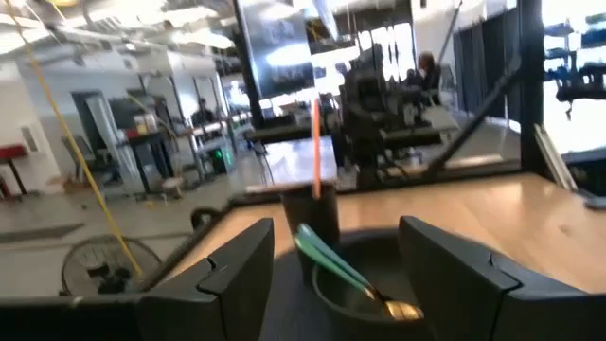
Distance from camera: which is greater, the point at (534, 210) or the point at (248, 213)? Ranking the point at (534, 210) and the point at (248, 213) by depth, the farther comes out as the point at (248, 213).
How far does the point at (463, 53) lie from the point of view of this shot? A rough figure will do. In camera coordinates, the point at (463, 53) has a depth of 4.9 metres.
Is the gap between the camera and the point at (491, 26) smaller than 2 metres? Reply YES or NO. NO.
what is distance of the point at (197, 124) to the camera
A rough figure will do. The distance between the lens and the point at (197, 124) is 5.0 metres.
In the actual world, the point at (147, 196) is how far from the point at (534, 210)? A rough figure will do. The 3D distance between the point at (147, 196) and the point at (534, 210) comes to 4.9 metres.
